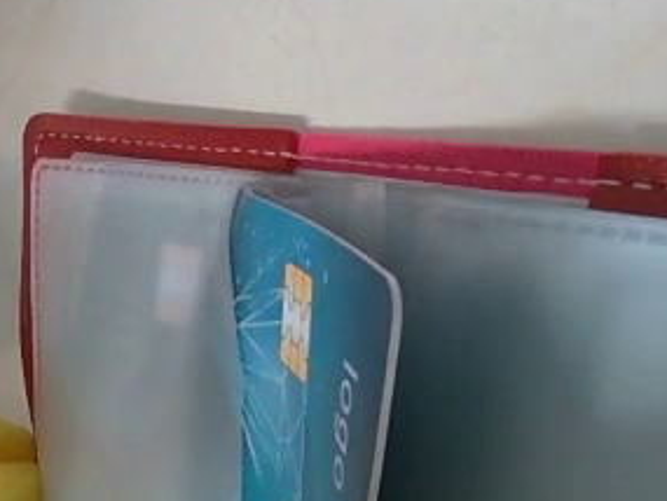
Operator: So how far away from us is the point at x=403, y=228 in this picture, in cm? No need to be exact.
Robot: Around 10 centimeters.
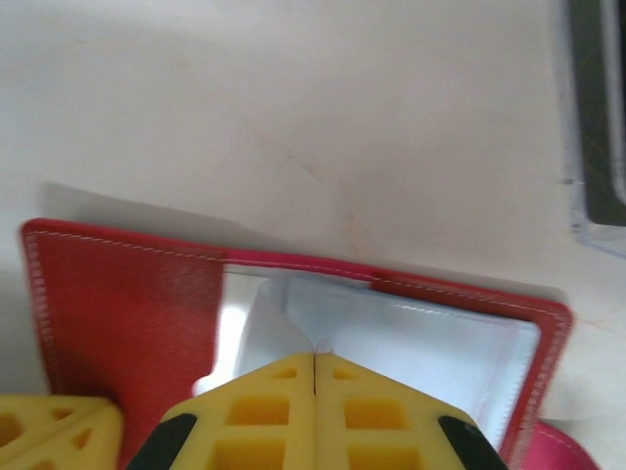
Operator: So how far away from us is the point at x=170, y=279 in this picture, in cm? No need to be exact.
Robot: Around 11 centimeters.
